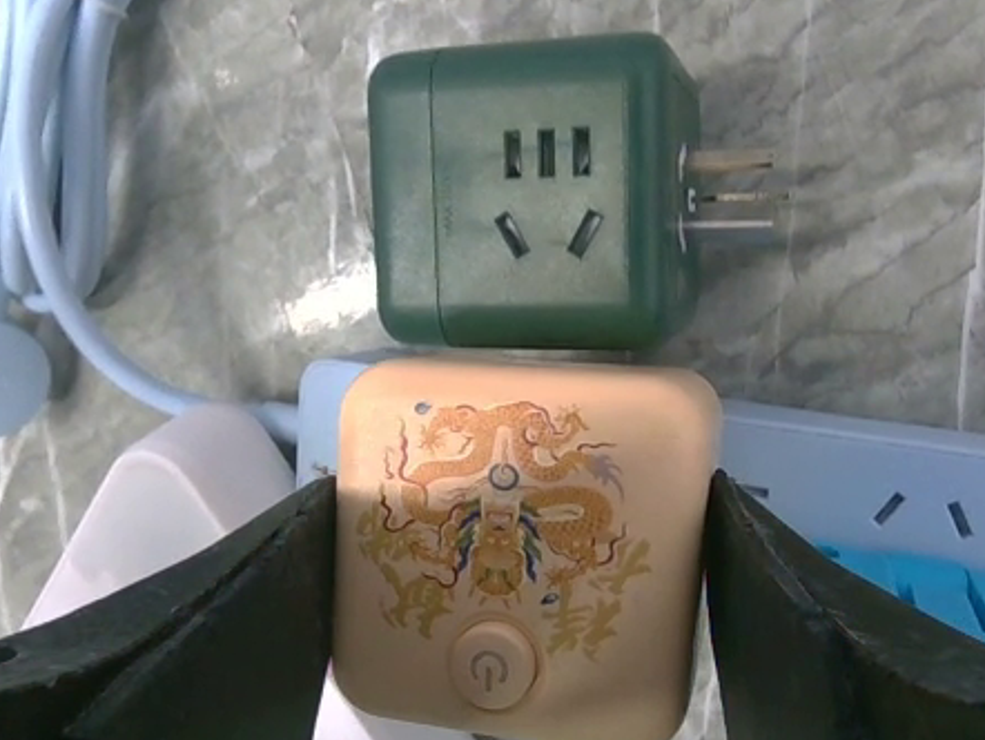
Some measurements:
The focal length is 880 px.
Suppose the pale blue power strip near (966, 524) and the tan cube plug trade spots. Would the pale blue power strip then be the one farther right in the image?
no
Which edge should a side-to-side scan start from, right or left, if the tan cube plug is meant to come after the pale blue power strip?
right
